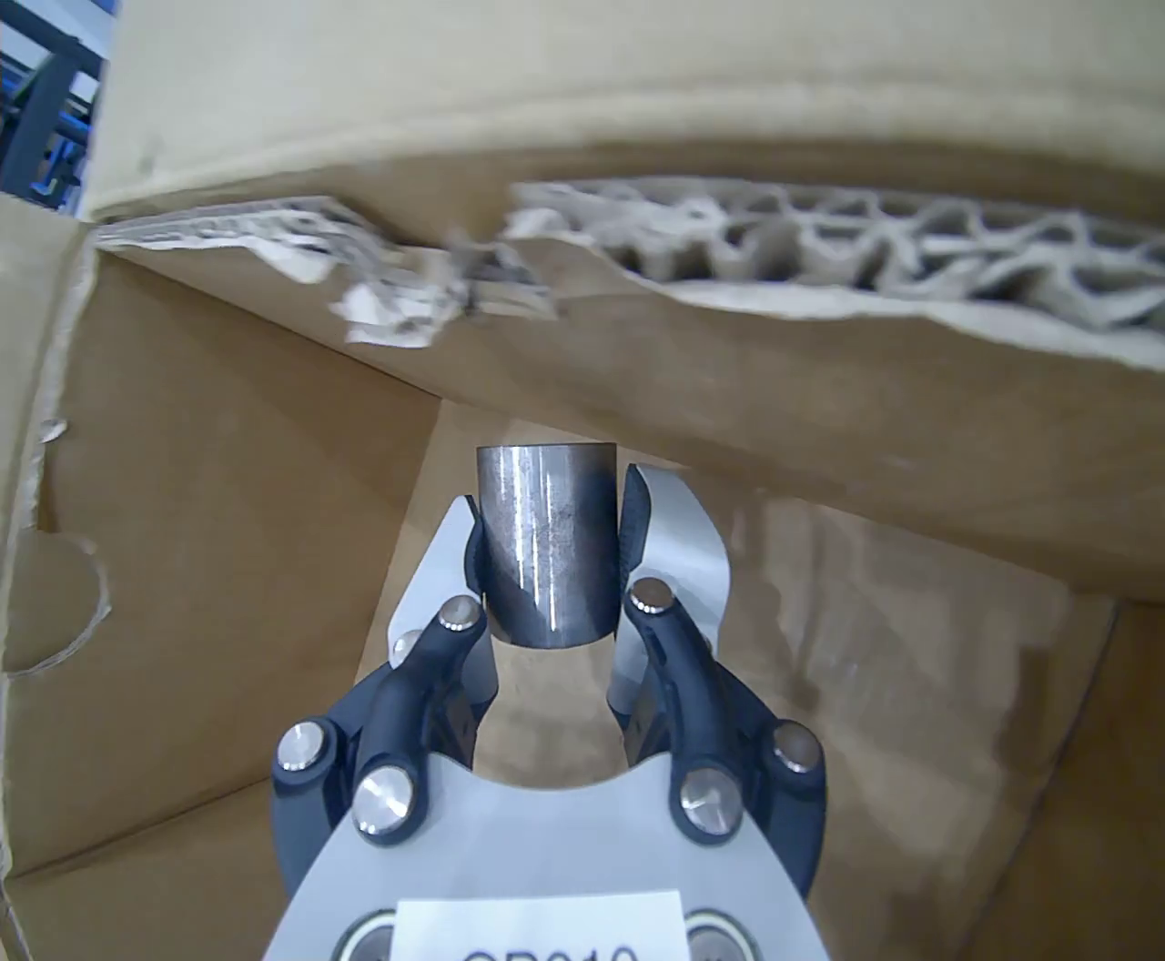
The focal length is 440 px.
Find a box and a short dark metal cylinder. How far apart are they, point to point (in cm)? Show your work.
Box: pixel (252, 389), depth ~ 16.3 cm
Short dark metal cylinder: pixel (548, 499), depth ~ 10.2 cm
Offset in the image plane ~ 12.2 cm
Depth offset = 16.3 - 10.2 = 6.1 cm
Distance = sqrt(offset in the image plane**2 + depth offset**2) = sqrt(12.2**2 + 6.1**2) = 13.6 cm
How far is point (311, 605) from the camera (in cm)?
22.0
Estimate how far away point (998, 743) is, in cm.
13.4
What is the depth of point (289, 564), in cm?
20.2
